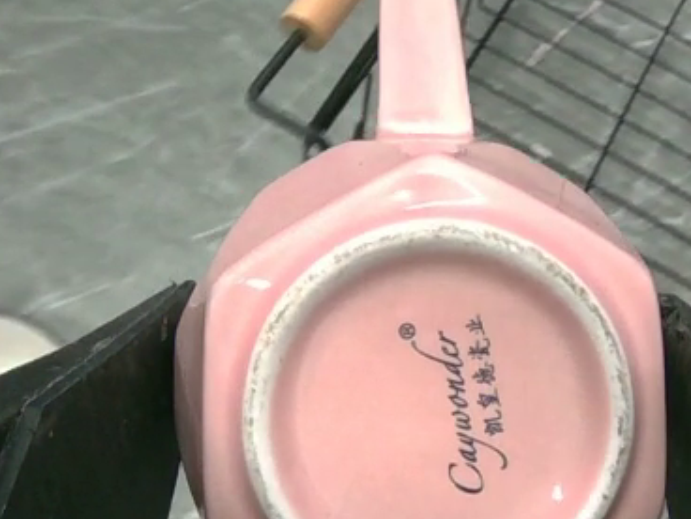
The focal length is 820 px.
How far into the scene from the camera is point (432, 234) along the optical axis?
101 mm

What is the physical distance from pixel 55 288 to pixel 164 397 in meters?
0.344

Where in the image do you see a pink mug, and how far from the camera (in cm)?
(430, 360), 10.3 cm

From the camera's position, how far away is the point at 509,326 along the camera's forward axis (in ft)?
0.335

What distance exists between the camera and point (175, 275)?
459 mm

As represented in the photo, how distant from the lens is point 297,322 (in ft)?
0.333

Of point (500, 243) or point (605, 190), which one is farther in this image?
point (605, 190)

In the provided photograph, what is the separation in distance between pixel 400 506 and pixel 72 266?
38.8 centimetres

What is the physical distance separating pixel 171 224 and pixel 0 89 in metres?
0.133

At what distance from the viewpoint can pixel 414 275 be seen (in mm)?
102

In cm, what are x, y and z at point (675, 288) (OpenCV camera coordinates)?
(19.5, 1.8, 46.3)

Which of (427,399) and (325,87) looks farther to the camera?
(325,87)

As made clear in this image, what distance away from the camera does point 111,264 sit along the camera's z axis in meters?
0.460

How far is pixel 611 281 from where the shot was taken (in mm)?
105

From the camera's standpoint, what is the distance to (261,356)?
101mm

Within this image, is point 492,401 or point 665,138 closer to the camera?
point 492,401

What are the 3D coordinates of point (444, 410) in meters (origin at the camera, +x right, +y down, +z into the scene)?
(0.013, 0.019, 0.104)

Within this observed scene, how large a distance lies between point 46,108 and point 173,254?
120mm
